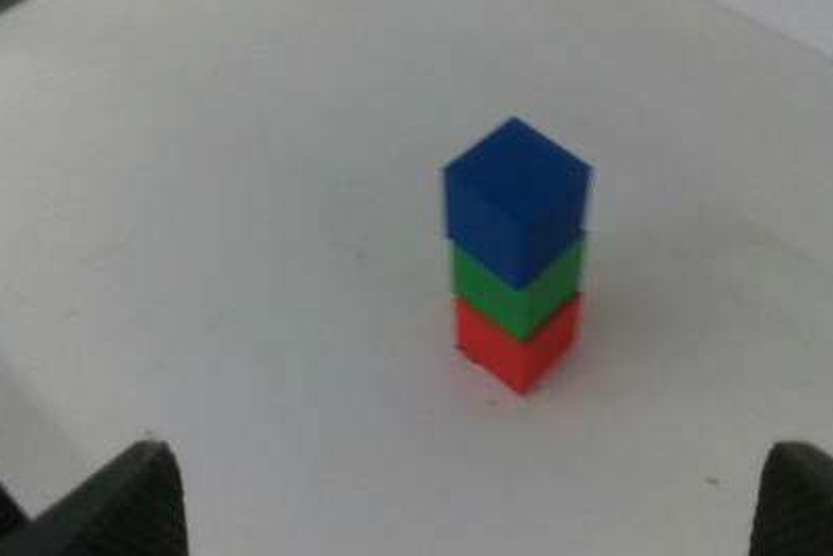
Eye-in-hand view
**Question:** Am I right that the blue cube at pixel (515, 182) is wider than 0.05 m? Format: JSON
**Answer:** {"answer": true}

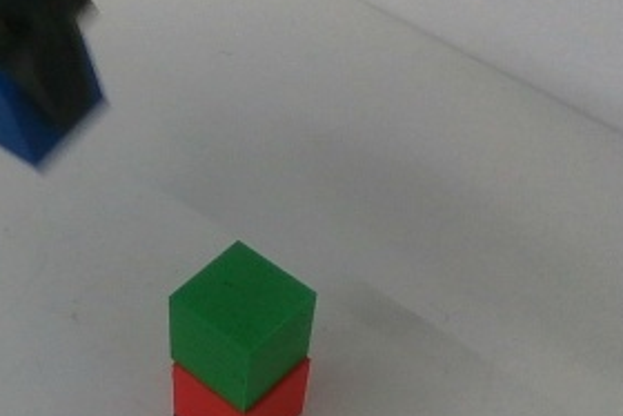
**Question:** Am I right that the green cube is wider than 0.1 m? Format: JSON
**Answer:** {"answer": false}

